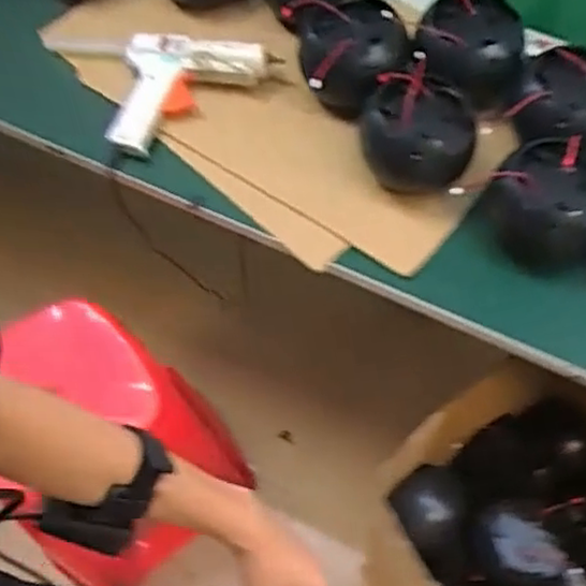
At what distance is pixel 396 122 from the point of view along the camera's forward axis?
2.660ft

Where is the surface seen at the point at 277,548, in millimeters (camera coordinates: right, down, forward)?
(-13, 208, 594)

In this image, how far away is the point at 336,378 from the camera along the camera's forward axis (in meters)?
1.376

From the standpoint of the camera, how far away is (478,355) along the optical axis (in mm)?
1230

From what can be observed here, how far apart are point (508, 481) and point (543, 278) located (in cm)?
37.9

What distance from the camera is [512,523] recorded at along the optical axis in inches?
39.00

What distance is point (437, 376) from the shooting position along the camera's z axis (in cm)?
128.3

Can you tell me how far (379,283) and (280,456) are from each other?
754 millimetres

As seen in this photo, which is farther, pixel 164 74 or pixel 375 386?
pixel 375 386

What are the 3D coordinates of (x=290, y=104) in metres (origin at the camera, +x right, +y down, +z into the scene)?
(-0.001, -0.223, 0.915)

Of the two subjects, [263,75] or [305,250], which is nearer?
[305,250]

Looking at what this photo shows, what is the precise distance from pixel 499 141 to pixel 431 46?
0.482 feet

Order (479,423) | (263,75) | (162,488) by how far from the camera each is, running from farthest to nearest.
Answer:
(479,423), (263,75), (162,488)

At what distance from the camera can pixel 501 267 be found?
0.807 metres

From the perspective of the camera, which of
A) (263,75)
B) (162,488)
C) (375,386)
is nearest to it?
(162,488)

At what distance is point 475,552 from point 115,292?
808mm

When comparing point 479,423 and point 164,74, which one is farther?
point 479,423

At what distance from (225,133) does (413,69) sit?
234 mm

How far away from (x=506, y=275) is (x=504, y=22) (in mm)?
296

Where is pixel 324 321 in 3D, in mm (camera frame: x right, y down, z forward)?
(58, 52, 1332)

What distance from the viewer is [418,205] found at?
32.39 inches

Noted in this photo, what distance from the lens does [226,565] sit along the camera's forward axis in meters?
1.396

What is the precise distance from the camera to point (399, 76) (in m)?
0.807
